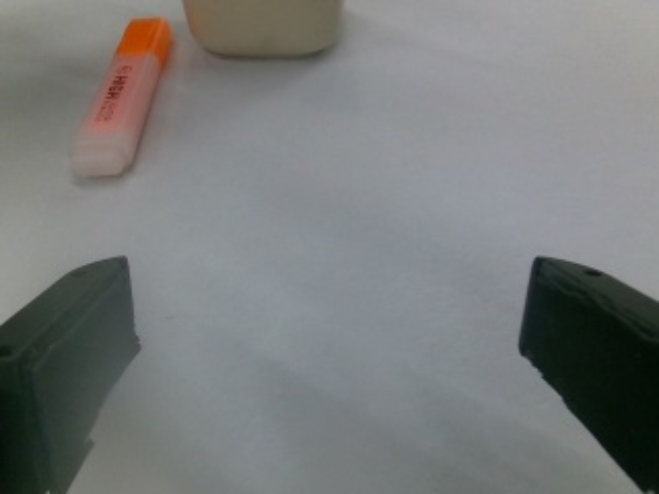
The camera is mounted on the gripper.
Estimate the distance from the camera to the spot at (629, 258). 15.7 cm.
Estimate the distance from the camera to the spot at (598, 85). 22.1 cm.
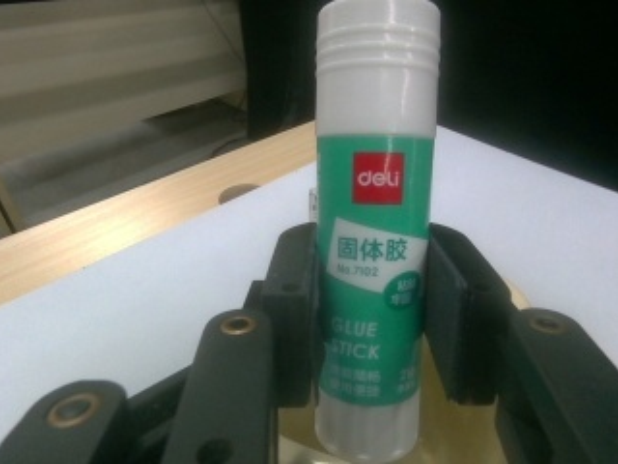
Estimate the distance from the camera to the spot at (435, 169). 41.6 cm.
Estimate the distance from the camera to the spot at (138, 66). 141.3 cm.
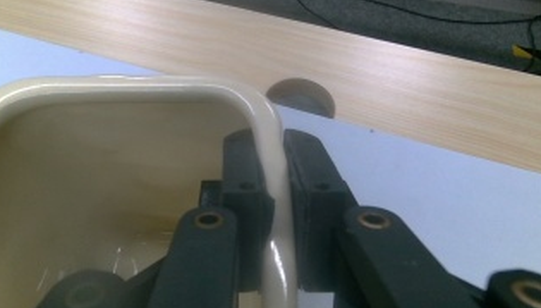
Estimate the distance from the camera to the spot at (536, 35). 126.8 cm.
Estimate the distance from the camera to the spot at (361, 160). 21.8 cm.
